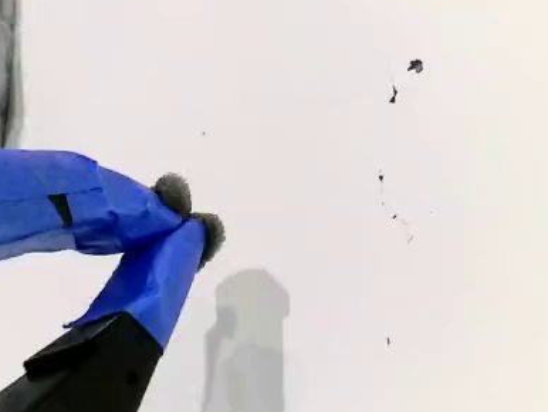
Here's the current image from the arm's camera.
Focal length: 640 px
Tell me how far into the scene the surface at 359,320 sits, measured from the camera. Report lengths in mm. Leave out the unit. 148
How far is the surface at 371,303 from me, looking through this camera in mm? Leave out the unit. 147
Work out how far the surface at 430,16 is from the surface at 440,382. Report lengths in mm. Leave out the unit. 88
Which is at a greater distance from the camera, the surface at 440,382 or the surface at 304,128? surface at 304,128
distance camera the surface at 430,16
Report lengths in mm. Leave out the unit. 161
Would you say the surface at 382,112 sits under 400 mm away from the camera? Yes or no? Yes
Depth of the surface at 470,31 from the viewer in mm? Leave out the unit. 153
